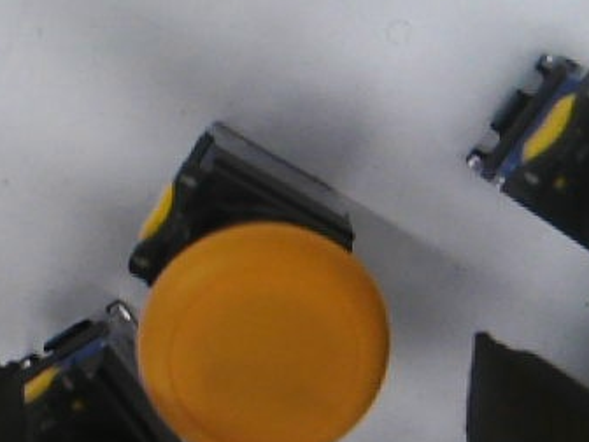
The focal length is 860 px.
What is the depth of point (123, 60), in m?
0.191
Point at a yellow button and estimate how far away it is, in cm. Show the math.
Position in the image: (265, 321)
Endpoints: (139, 343), (386, 343)
Size in the image = 386 - 139 = 247 px
Real size ≈ 3.8 cm
Depth = focal length × real size / size in the image = 860 × 3.8 / 247 = 13.2 cm
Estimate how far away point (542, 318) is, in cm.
21.3
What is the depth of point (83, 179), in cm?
19.8
